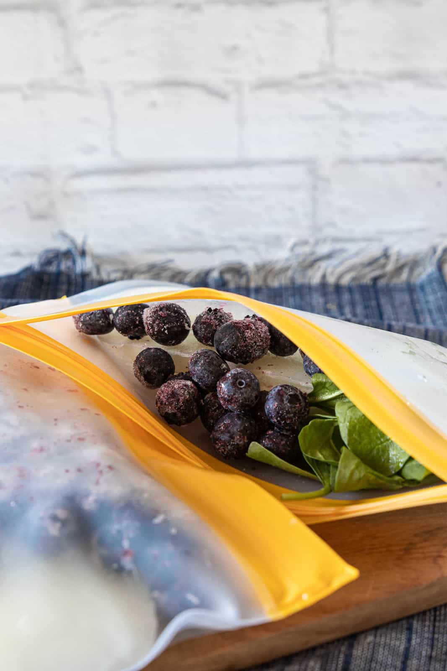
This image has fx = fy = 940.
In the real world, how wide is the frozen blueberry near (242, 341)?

1.5 cm.

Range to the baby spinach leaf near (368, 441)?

30.0 cm.

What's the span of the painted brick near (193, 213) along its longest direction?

17.4 cm.

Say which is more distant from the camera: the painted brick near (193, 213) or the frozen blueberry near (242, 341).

The painted brick.

